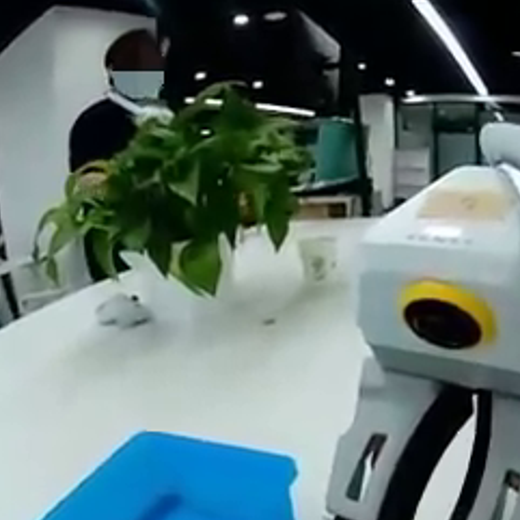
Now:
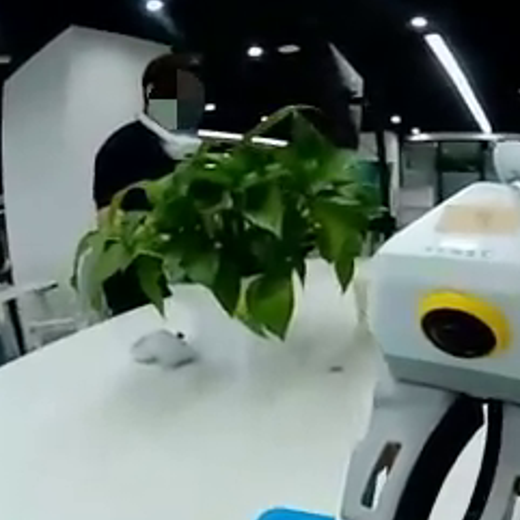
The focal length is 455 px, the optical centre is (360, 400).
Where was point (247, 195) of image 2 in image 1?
[177, 167]
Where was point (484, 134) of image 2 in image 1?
[480, 96]
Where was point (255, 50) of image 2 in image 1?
[241, 18]
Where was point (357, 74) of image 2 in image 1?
[332, 40]
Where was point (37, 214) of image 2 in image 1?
[28, 190]
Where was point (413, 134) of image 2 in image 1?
[407, 96]
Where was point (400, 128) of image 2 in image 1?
[394, 90]
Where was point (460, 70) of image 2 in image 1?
[451, 33]
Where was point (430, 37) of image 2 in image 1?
[417, 1]
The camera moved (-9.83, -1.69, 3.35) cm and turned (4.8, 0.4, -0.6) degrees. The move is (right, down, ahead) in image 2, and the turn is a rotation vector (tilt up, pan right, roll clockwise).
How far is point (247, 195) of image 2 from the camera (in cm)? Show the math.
Same point in image 1: (177, 167)
Lens distortion: too large to triangulate
Depth ≈ 43.8 cm
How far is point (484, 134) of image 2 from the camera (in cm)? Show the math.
Same point in image 1: (480, 96)
Lens distortion: too large to triangulate
Depth ≈ 485.8 cm
